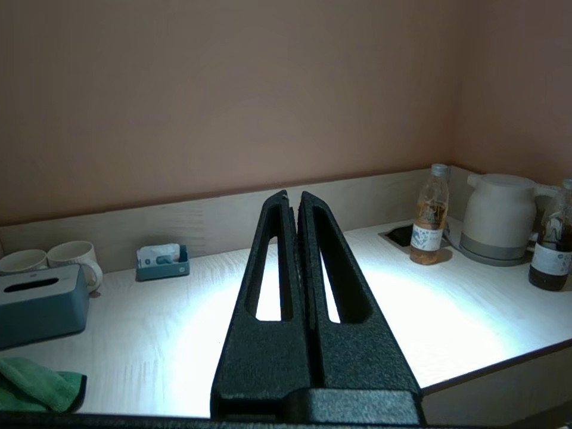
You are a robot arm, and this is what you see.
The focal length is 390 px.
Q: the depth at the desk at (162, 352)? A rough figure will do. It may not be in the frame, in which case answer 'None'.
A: about 639 mm
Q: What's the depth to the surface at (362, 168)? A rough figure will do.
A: about 1079 mm
